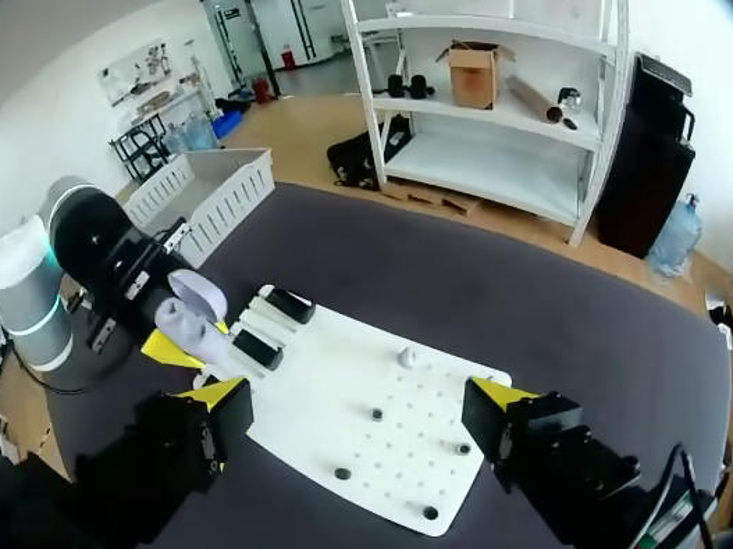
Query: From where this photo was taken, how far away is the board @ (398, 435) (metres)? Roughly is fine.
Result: About 0.22 m.
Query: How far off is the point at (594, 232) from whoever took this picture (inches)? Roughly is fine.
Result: About 49 in.
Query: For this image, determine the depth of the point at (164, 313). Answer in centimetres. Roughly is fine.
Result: About 14 cm.
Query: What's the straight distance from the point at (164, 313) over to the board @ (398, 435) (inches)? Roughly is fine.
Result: About 8 in.
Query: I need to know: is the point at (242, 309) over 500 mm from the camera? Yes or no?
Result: No.
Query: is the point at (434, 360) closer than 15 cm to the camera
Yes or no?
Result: No.
